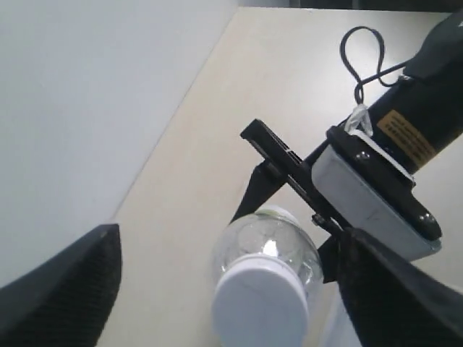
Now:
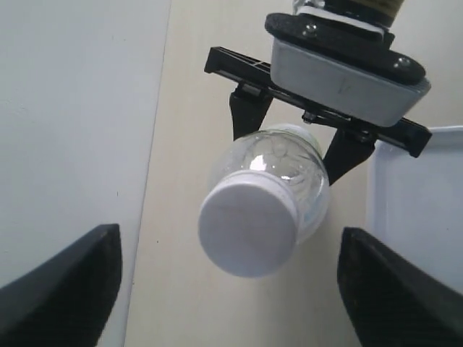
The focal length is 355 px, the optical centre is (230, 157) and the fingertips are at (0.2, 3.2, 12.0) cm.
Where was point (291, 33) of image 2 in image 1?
[348, 151]
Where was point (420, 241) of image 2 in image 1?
out of view
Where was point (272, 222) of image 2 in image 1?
[287, 312]
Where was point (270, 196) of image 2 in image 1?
[292, 290]
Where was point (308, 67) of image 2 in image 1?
[350, 186]
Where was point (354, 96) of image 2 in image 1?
[378, 227]
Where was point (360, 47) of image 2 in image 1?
[399, 190]
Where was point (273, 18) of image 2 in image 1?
[336, 131]
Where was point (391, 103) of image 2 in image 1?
[406, 246]
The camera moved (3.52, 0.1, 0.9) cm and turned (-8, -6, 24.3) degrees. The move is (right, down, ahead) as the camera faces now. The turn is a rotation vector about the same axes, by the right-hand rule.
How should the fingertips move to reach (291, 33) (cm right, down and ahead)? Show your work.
Match in image 1: (348, 151)
Lens distortion: small
Without the rotation = (348, 151) rotated by (8, 6, -24.3) degrees = (368, 42)
Disparity in x = 368 − 291 = 77 px
Pixels from centre = 368 − 230 = 138 px
Depth = (focal length × move right − pixels from centre × move ahead) ÷ disparity = (355 × 3.52 − 138 × 0.9) ÷ 77 = (1249.6 − 124.2) ÷ 77 = 1125.4 ÷ 77 = 14.6 cm
Right of the camera = (x − centre x) × depth ÷ focal length = (291 − 230) × 14.6 ÷ 355 = 2.5 cm
Down from the camera = (y − centre y) × depth ÷ focal length = (33 − 157) × 14.6 ÷ 355 = -5.1 cm
Offset = (right, down, depth) − fingertips = (2.5, -5.1, 14.6) − (0.2, 3.2, 12.0) = (2.3, -8.3, 2.6) cm
Would closing now pinch that exact spot? no
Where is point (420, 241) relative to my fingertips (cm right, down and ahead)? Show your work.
Match in image 1: out of view, so can't triangulate
Estimated depth ≈ 29.6 cm
Right of the camera ≈ 15.7 cm
Down from the camera ≈ 6.9 cm
Offset = (right, down, depth) − fingertips = (15.7, 6.9, 29.6) − (0.2, 3.2, 12.0) = (15.5, 3.7, 17.6) cm
Would closing now pinch that exact spot? no
